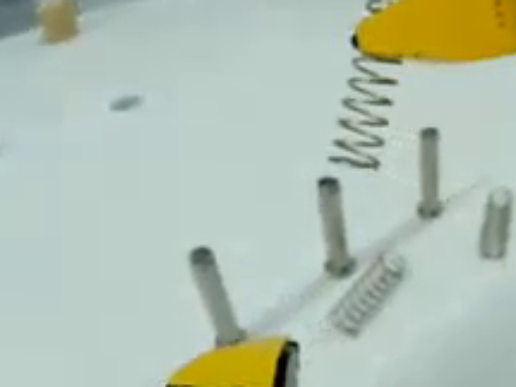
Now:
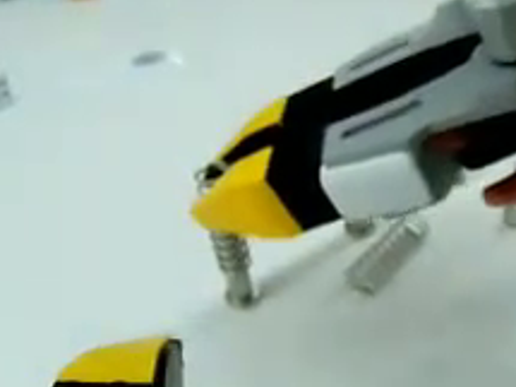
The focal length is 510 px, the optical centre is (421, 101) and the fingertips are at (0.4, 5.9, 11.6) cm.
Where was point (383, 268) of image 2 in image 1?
[365, 307]
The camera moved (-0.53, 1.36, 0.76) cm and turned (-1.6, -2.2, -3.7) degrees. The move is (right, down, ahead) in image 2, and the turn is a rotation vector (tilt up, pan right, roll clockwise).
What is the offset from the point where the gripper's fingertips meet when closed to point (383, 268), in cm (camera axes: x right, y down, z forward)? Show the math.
Match in image 1: (365, 307)
Lens distortion: too large to triangulate
Depth by eye ≈ 23.1 cm
Right of the camera ≈ -1.8 cm
Down from the camera ≈ 7.8 cm
From the fingertips = (right, down, depth) - fingertips = (-1.8, 7.8, 23.1) - (0.4, 5.9, 11.6) = (-2.2, 1.9, 11.5) cm
Between the fingers? no
